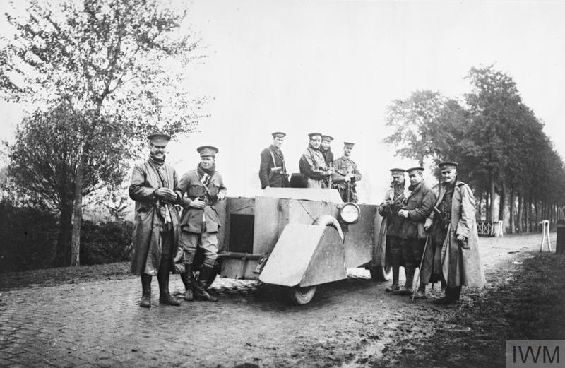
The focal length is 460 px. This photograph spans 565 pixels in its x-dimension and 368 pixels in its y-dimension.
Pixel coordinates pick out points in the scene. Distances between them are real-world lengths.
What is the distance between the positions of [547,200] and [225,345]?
4278cm

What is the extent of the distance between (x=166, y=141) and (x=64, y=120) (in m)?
5.62

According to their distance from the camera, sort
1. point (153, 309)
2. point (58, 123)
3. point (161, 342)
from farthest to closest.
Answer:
point (58, 123) > point (153, 309) > point (161, 342)

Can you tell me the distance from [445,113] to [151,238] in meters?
26.6

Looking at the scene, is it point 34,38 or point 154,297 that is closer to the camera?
point 154,297

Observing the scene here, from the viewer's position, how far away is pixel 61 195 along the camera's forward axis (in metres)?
11.9

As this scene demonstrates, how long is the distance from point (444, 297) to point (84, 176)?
957 cm

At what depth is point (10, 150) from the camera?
1152cm

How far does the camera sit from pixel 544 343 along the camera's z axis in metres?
4.10

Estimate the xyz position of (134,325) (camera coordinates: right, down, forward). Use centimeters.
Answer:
(-151, 144, 464)

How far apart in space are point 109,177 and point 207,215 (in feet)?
23.5

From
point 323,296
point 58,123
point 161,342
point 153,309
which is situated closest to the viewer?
point 161,342

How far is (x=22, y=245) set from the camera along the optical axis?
1118 centimetres

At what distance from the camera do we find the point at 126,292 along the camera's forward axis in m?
6.77

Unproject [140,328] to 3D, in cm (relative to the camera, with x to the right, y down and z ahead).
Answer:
(-141, 143, 453)

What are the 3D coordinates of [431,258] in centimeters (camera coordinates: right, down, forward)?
(210, 106, 643)

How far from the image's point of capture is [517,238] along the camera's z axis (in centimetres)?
2334

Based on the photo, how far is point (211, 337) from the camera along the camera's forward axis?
14.1ft

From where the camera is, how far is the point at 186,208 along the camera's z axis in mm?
6035

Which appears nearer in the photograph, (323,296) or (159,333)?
(159,333)

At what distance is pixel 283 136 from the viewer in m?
8.27

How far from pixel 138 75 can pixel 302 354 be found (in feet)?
30.4

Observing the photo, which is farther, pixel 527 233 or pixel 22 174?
pixel 527 233
